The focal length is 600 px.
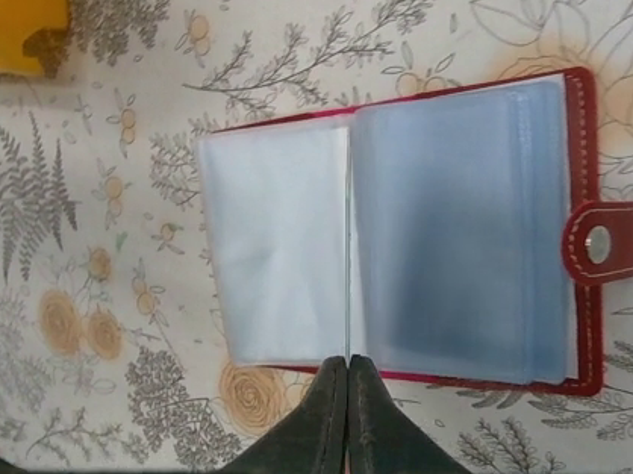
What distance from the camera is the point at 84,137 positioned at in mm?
322

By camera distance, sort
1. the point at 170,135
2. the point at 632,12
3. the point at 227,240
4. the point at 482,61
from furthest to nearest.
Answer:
1. the point at 170,135
2. the point at 227,240
3. the point at 482,61
4. the point at 632,12

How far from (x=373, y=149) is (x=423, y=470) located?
0.15m

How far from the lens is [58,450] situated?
0.37m

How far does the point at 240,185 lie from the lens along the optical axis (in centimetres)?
24.8

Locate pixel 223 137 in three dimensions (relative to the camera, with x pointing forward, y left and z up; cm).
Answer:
(25.3, 3.8, 4.1)

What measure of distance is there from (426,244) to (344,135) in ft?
0.17

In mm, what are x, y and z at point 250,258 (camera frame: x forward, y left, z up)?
(247, 27, -9)

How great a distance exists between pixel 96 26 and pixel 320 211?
0.536 ft

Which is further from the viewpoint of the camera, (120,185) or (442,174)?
(120,185)

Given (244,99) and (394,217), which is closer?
(394,217)

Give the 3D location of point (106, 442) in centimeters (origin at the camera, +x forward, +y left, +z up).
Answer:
(34.3, 12.2, -12.0)

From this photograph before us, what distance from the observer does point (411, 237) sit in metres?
0.21

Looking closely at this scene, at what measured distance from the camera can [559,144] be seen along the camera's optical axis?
0.586 feet

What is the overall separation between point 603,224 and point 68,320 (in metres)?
0.30

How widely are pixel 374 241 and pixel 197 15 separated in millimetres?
131

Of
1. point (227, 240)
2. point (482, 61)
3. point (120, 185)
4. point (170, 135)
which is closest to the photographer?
point (482, 61)

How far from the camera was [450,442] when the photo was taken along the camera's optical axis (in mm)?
218

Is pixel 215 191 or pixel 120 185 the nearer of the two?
pixel 215 191

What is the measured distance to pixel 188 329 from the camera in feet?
0.96

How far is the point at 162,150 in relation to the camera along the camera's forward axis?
290 millimetres

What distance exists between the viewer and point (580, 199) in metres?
0.18
